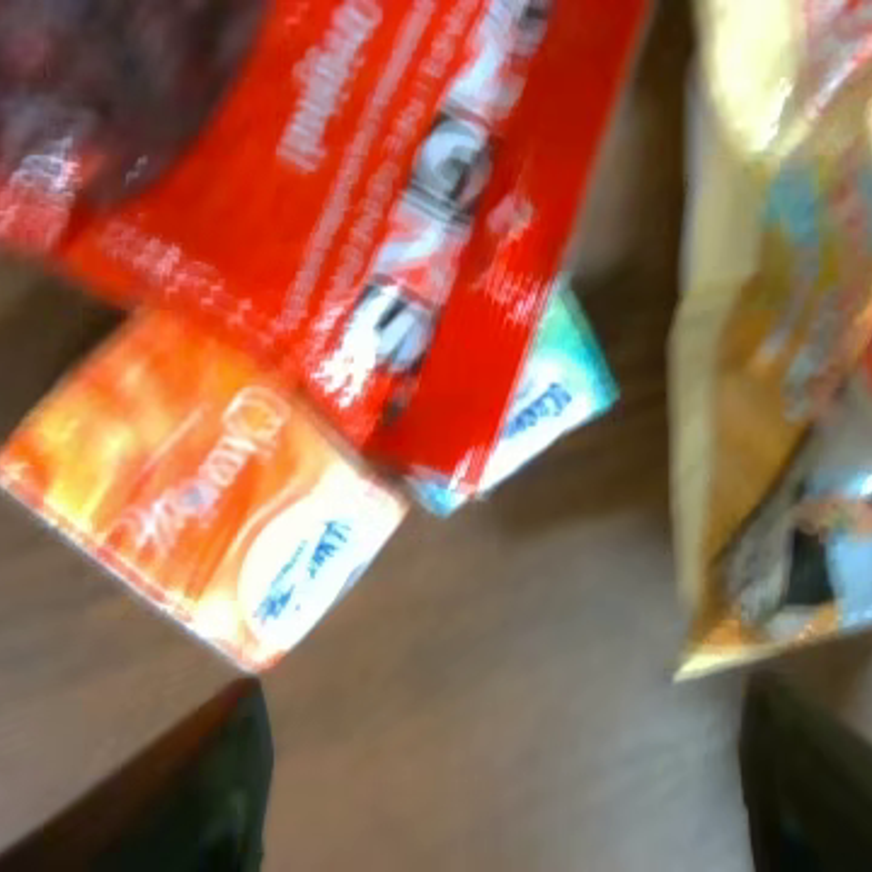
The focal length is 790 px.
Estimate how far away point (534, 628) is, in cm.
23.6
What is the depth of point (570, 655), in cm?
24.2
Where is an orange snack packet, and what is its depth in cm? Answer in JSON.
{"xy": [187, 475], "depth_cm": 17.0}
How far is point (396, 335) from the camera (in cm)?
15.8
